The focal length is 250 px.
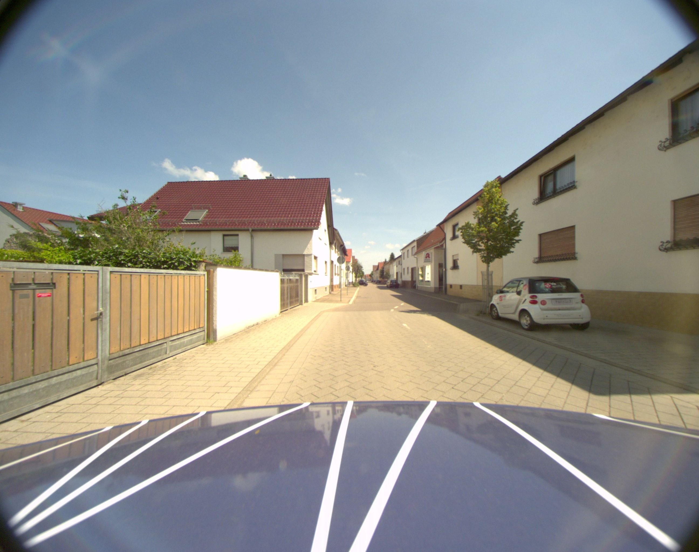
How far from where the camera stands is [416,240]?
121ft

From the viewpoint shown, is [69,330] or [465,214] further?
[465,214]

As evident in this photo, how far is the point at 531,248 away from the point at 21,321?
15603 millimetres

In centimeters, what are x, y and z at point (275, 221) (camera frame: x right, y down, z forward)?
(-510, -381, 1652)

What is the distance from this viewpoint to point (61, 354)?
3.02 metres

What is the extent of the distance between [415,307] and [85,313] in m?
12.6

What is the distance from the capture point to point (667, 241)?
665 cm

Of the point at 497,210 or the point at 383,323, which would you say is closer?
the point at 383,323

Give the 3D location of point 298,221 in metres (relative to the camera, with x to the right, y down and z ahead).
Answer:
(-3.50, -3.84, 16.51)

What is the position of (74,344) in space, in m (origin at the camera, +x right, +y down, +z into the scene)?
(-3.55, 0.84, 3.15)

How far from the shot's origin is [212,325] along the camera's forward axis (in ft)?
18.9

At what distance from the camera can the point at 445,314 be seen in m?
11.1

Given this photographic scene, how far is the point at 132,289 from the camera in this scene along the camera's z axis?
12.9 ft

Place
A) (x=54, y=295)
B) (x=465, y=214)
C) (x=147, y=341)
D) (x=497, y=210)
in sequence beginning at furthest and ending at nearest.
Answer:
(x=465, y=214) > (x=497, y=210) > (x=147, y=341) > (x=54, y=295)

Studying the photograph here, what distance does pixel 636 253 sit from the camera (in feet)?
24.3

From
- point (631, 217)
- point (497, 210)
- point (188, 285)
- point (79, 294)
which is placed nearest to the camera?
point (79, 294)

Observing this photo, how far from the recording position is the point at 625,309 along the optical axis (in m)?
7.67

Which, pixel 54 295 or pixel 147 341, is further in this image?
pixel 147 341

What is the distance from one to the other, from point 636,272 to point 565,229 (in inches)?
128

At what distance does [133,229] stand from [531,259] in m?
15.9

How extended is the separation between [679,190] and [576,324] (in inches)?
170

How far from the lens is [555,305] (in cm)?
659

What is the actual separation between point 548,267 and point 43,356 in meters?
14.8
